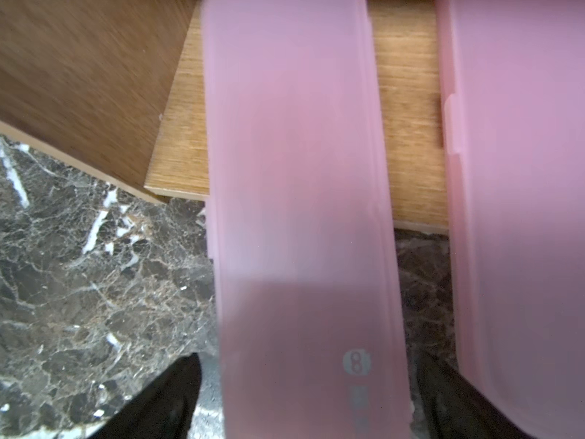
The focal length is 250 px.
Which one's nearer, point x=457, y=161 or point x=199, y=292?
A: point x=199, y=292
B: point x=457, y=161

B

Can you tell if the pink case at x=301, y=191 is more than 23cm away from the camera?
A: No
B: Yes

A

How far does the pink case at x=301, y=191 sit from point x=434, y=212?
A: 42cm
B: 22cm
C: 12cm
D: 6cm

D

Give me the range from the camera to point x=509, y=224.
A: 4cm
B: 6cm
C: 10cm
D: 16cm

C

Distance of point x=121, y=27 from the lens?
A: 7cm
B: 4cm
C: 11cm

C

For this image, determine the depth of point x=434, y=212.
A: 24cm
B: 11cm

B

